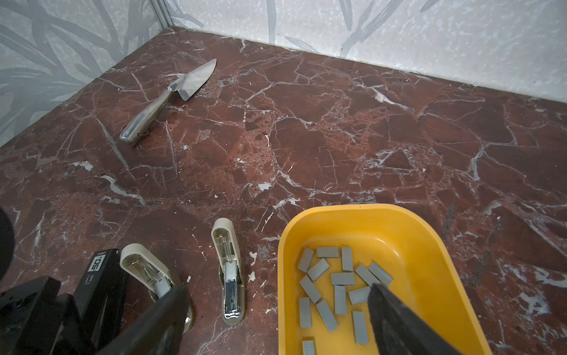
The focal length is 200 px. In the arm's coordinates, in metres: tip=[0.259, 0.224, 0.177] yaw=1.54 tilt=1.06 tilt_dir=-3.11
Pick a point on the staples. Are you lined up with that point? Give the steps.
Staples: pixel (343, 279)
Where the gripper would land if it went straight down: (285, 306)
Gap right in the picture ≈ 0.067 m
Gap up in the picture ≈ 0.028 m
Picture right, in the arm's axes = (cos(yaw), sin(yaw)) = (cos(1.54), sin(1.54)) = (0.031, 1.000)
Picture up, in the arm's axes = (-sin(yaw), cos(yaw)) = (-1.000, 0.031)
Move = gap right × picture right + gap up × picture up = 0.067 × (0.031, 1.000) + 0.028 × (-1.000, 0.031) = (-0.026, 0.068) m
New position = tip + move = (0.259, 0.224) + (-0.026, 0.068) = (0.233, 0.292) m
Distance to move = √((-0.026)² + 0.068²) = 0.073 m
Lined up (within 0.02 m)? 0.073 ≥ 0.02, so no
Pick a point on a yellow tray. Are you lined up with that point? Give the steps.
Yellow tray: pixel (430, 255)
Where the gripper would land if it went straight down: (285, 306)
Gap right in the picture ≈ 0.151 m
Gap up in the picture ≈ 0.042 m
Picture right, in the arm's axes = (cos(yaw), sin(yaw)) = (cos(1.54), sin(1.54)) = (0.031, 1.000)
Picture up, in the arm's axes = (-sin(yaw), cos(yaw)) = (-1.000, 0.031)
Move = gap right × picture right + gap up × picture up = 0.151 × (0.031, 1.000) + 0.042 × (-1.000, 0.031) = (-0.037, 0.152) m
New position = tip + move = (0.259, 0.224) + (-0.037, 0.152) = (0.222, 0.376) m
Distance to move = √((-0.037)² + 0.152²) = 0.156 m
Lined up (within 0.02 m)? 0.156 ≥ 0.02, so no
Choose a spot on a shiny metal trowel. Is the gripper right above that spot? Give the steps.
Shiny metal trowel: pixel (155, 110)
Where the gripper would land if it went straight down: (285, 306)
Gap right in the picture ≈ -0.252 m
Gap up in the picture ≈ 0.317 m
Picture right, in the arm's axes = (cos(yaw), sin(yaw)) = (cos(1.54), sin(1.54)) = (0.031, 1.000)
Picture up, in the arm's axes = (-sin(yaw), cos(yaw)) = (-1.000, 0.031)
Move = gap right × picture right + gap up × picture up = -0.252 × (0.031, 1.000) + 0.317 × (-1.000, 0.031) = (-0.325, -0.242) m
New position = tip + move = (0.259, 0.224) + (-0.325, -0.242) = (-0.066, -0.018) m
Distance to move = √((-0.325)² + (-0.242)²) = 0.405 m
Lined up (within 0.02 m)? 0.405 ≥ 0.02, so no
